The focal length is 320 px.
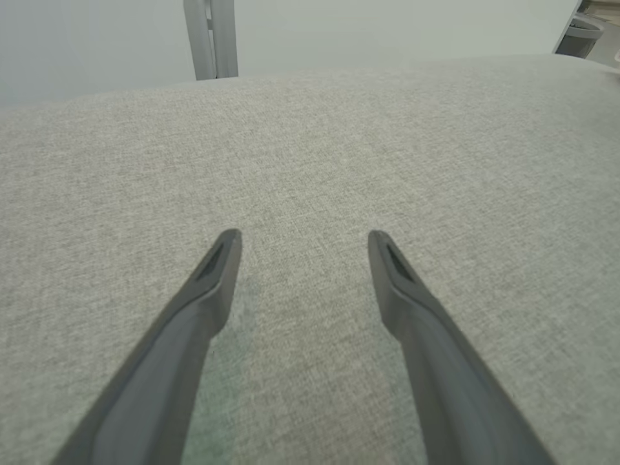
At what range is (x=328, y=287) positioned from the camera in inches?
4.67

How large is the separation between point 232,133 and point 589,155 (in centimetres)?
23.3

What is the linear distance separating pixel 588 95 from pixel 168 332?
1.361 feet

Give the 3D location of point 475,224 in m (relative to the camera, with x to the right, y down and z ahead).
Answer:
(0.077, -0.004, 0.149)

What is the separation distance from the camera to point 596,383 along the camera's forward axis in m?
0.106

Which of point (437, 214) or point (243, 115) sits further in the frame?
point (243, 115)

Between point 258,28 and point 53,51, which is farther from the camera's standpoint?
point 258,28

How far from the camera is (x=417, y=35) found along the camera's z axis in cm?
66.2

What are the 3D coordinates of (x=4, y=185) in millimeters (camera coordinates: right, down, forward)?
(-150, -23, 143)

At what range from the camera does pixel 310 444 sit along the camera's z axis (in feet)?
0.284

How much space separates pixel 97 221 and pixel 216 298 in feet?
0.289

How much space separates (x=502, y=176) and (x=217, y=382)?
17.7cm

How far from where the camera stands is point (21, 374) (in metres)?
0.089

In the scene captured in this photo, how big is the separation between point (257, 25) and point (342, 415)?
594 millimetres

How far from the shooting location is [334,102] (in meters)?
0.233

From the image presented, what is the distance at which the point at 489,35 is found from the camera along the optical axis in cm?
74.8

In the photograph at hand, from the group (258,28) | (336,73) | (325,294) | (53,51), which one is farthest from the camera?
(258,28)

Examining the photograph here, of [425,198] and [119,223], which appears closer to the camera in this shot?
[119,223]

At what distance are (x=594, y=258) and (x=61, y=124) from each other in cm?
30.4

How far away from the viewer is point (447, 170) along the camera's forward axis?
0.178 m

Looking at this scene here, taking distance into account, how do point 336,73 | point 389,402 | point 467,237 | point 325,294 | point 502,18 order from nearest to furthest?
point 389,402
point 325,294
point 467,237
point 336,73
point 502,18

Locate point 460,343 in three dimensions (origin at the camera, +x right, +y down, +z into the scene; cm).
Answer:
(3.1, 2.3, 6.7)

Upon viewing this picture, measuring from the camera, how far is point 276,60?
22.33 inches
